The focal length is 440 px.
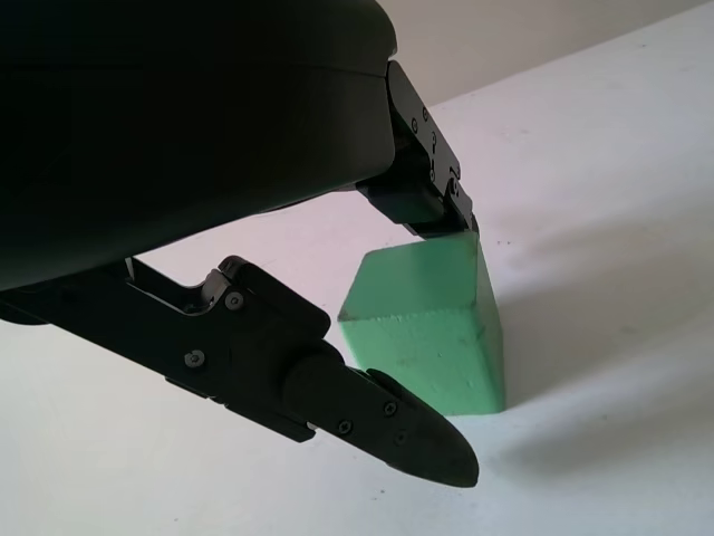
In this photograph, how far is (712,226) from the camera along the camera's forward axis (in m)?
0.171

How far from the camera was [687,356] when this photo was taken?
5.40 inches

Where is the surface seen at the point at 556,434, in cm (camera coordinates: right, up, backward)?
(6.2, -5.3, -13.5)

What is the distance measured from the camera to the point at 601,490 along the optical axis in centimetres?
11.9

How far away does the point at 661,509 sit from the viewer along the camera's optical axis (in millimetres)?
111

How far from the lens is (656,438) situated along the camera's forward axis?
0.124 metres

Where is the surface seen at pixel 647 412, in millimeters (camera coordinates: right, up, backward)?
(87, -44, -130)

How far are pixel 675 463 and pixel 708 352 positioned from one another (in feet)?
0.133

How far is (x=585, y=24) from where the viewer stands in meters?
0.350

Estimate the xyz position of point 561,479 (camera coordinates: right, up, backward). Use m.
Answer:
(0.059, -0.062, -0.124)

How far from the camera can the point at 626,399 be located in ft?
0.443

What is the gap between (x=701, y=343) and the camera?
13.9 centimetres

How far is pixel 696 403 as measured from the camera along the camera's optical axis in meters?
0.126
